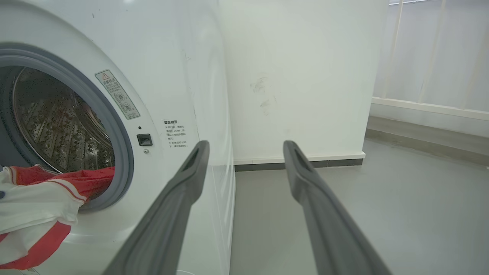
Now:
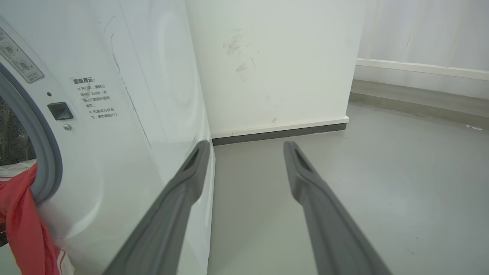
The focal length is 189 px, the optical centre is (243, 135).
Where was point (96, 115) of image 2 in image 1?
[173, 145]
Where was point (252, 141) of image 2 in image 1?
[271, 169]
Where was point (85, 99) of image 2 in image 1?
[168, 134]
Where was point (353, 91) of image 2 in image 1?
[369, 127]
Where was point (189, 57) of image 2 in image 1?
[224, 96]
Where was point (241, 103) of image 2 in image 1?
[263, 134]
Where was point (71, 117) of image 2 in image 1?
[151, 144]
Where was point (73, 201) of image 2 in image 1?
[131, 209]
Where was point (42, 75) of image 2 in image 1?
[138, 115]
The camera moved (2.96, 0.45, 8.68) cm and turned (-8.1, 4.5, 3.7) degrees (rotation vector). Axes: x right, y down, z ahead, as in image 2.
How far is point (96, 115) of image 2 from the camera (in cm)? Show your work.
Match in image 1: (173, 145)
Lens distortion: small
Without the rotation = (173, 145) rotated by (8.1, -4.5, -3.7) degrees = (155, 123)
Parallax in x = 155 - 96 = 59 px
Pixels from centre = 155 - 243 = -88 px
Depth = (focal length · move right - pixels from centre · move ahead) / parallax = (189 · 2.96 - (-88) · 8.68) / 59 = (559.44 - (-763.84)) / 59 = 1323.28 / 59 = 22.4 cm
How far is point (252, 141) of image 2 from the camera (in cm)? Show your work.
Match in image 1: (271, 169)
Lens distortion: small
Without the rotation = (271, 169) rotated by (8.1, -4.5, -3.7) degrees = (257, 140)
Parallax in x = 257 - 252 = 5 px, too small to triangulate
Depth ≈ 99.5 cm
